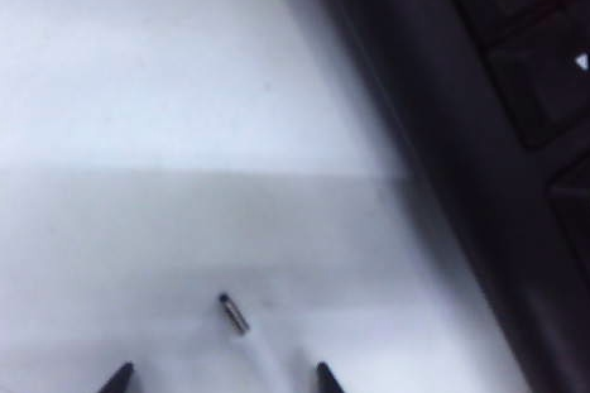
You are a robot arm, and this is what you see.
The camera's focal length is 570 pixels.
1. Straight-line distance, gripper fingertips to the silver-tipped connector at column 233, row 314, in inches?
0.5 inches
